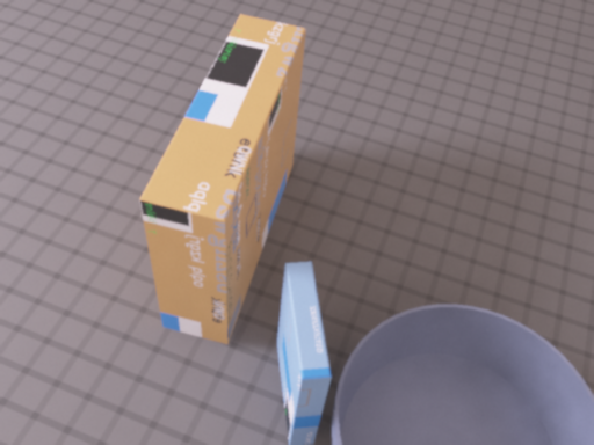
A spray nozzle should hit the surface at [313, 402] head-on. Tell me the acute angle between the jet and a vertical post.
about 90°
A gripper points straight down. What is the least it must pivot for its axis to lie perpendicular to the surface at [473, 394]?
about 0°
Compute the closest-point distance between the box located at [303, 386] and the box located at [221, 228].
about 1.0 inches
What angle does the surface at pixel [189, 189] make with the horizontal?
about 0°
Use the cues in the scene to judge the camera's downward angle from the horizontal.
about 52°
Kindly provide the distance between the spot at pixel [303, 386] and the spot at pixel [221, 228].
about 3.0 inches
